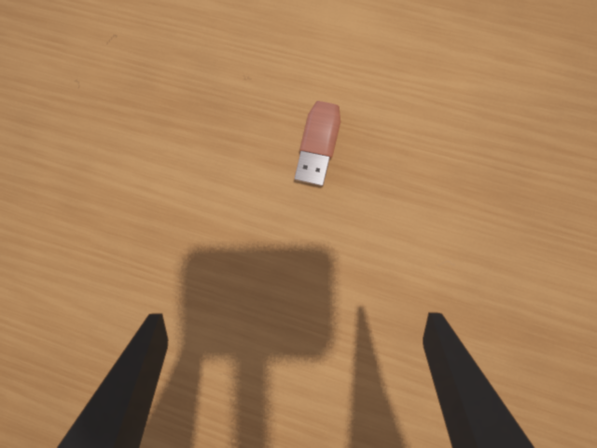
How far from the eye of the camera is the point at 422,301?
18.3 cm

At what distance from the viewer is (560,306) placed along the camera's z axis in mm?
177

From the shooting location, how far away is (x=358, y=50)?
0.19 meters

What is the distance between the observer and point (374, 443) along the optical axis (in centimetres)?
18.4

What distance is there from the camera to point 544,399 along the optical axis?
0.18 m

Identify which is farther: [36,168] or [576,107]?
[36,168]

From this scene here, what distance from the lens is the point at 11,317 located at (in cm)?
20.7

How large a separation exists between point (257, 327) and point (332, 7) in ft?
0.45

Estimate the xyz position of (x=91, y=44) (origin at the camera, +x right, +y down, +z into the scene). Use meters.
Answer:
(-0.094, -0.082, 0.207)

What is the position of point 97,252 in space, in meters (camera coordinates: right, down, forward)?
(-0.089, 0.013, 0.203)

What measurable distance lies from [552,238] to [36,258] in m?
0.22

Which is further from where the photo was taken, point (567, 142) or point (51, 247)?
point (51, 247)

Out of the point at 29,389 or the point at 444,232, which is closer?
the point at 444,232

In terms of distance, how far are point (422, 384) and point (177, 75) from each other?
0.17m

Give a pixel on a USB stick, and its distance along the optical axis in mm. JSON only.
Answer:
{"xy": [318, 143], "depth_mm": 184}

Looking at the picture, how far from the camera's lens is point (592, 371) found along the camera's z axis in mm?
174

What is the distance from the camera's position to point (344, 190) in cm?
18.9

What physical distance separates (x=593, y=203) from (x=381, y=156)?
83 mm
